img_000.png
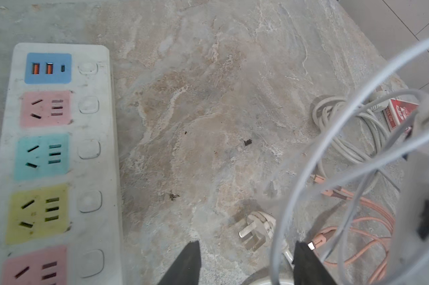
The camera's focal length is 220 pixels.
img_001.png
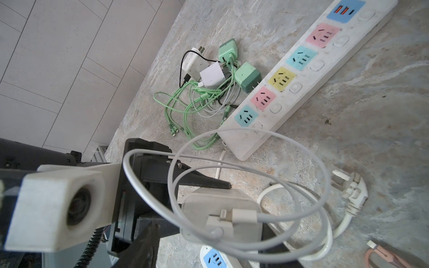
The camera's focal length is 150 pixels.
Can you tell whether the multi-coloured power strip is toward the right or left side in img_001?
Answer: Right.
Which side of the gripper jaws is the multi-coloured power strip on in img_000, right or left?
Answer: Left.
